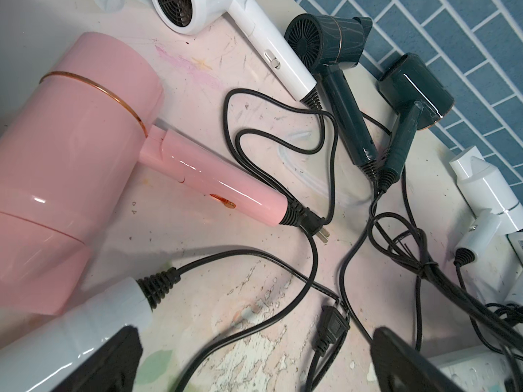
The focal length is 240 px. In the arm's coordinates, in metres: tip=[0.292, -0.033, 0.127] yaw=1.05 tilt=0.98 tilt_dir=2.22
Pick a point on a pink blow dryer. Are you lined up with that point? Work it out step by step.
Pink blow dryer: pixel (3, 253)
Going straight down, the gripper lands at: (181, 314)
Gap right in the picture ≈ -0.100 m
Gap up in the picture ≈ 0.029 m
Picture right, in the arm's axes = (cos(yaw), sin(yaw)) = (cos(1.05), sin(1.05)) = (0.498, 0.867)
Picture up, in the arm's axes = (-sin(yaw), cos(yaw)) = (-0.867, 0.498)
Move = gap right · picture right + gap up · picture up = -0.100 · (0.498, 0.867) + 0.029 · (-0.867, 0.498) = (-0.075, -0.072) m
New position = tip + move = (0.292, -0.033) + (-0.075, -0.072) = (0.217, -0.105) m
Length of the move = √((-0.075)² + (-0.072)²) = 0.104 m
Lined up (within 0.02 m)? 0.104 ≥ 0.02, so no
